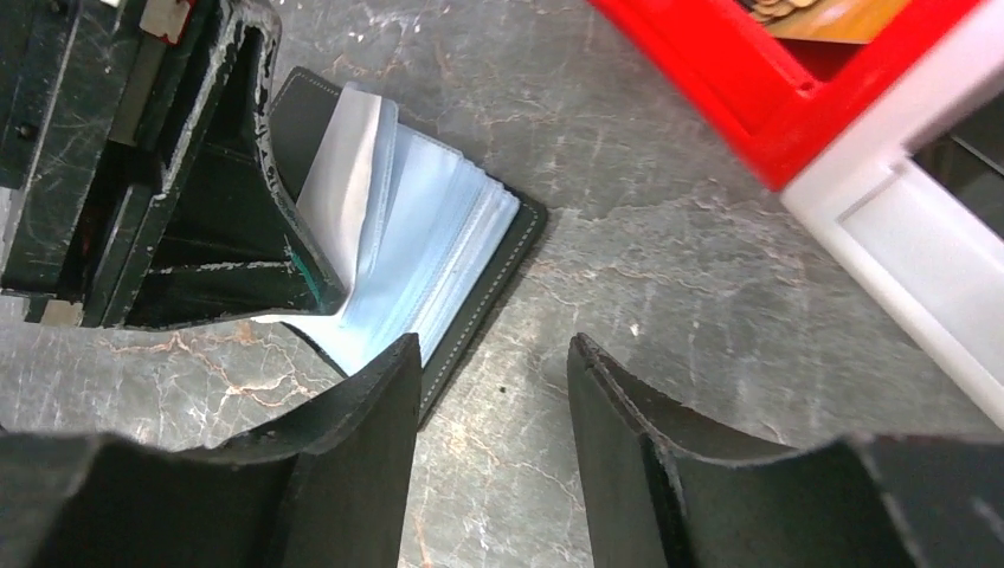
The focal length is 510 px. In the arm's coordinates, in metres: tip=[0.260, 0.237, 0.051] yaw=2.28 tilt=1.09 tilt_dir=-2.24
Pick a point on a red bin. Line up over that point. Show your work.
Red bin: at (710, 83)
Spot straight below the gripper: (537, 349)
Error right in the image ≈ 0.064 m
Error up in the image ≈ 0.075 m
Image right, in the arm's axes = (cos(yaw), sin(yaw)) = (cos(2.28), sin(2.28)) = (-0.651, 0.759)
Image up, in the arm's axes = (-sin(yaw), cos(yaw)) = (-0.759, -0.651)
Move = error right · image right + error up · image up = 0.064 · (-0.651, 0.759) + 0.075 · (-0.759, -0.651) = (-0.099, 0.000) m
Goal = tip + move = (0.260, 0.237) + (-0.099, 0.000) = (0.161, 0.237) m
Distance to move = √((-0.099)² + 0.000²) = 0.099 m
Lined up already (within 0.02 m)? 0.099 ≥ 0.02, so no
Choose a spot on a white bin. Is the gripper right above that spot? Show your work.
White bin: at (900, 237)
Spot straight below the gripper: (537, 349)
Error right in the image ≈ 0.102 m
Error up in the image ≈ 0.024 m
Image right, in the arm's axes = (cos(yaw), sin(yaw)) = (cos(2.28), sin(2.28)) = (-0.651, 0.759)
Image up, in the arm's axes = (-sin(yaw), cos(yaw)) = (-0.759, -0.651)
Move = error right · image right + error up · image up = 0.102 · (-0.651, 0.759) + 0.024 · (-0.759, -0.651) = (-0.085, 0.062) m
Goal = tip + move = (0.260, 0.237) + (-0.085, 0.062) = (0.175, 0.299) m
Distance to move = √((-0.085)² + 0.062²) = 0.105 m
Lined up (within 0.02 m)? 0.105 ≥ 0.02, so no
